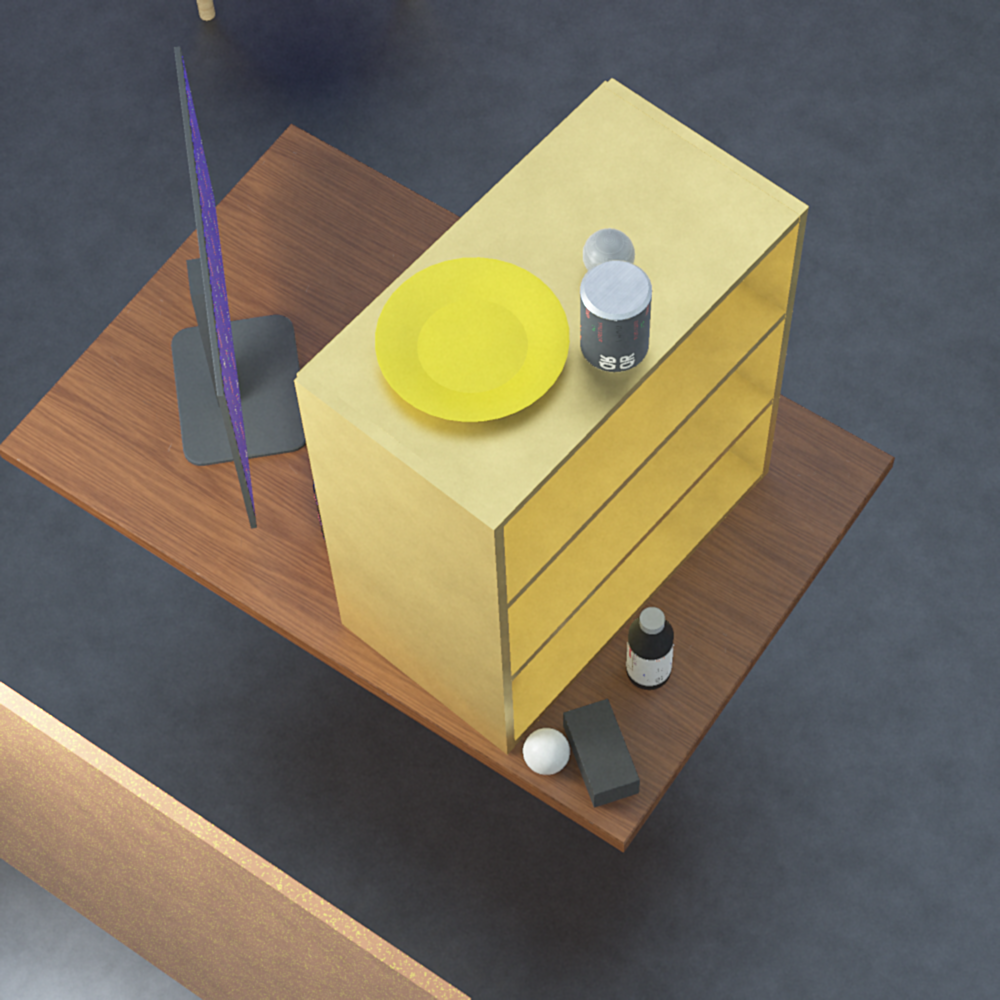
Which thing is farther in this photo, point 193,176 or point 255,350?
point 255,350

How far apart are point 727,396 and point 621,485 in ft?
1.086

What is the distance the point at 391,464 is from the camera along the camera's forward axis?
246.1cm

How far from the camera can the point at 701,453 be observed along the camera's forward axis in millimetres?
2872

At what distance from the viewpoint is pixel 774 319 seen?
2735 millimetres

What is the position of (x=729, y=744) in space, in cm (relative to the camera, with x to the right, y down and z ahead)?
(35.2, 37.5, 357.8)

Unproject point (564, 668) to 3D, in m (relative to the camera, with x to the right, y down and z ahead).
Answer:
(0.082, 0.213, 2.948)

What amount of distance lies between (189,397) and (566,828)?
895mm

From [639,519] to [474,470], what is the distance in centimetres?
45.3

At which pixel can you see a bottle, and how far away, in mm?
[650,650], 2852 mm

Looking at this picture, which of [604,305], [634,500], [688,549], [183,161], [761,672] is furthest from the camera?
[183,161]

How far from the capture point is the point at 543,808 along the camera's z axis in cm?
353.5

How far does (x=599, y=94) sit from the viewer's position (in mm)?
2660

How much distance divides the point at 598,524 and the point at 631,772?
306 mm

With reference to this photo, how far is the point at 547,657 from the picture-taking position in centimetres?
295.6

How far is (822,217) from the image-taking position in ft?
13.286

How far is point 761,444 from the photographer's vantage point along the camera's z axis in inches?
118.86

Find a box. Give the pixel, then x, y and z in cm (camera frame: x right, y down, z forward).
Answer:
(601, 753), at (12.4, 31.1, 286.0)

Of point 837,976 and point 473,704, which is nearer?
point 473,704
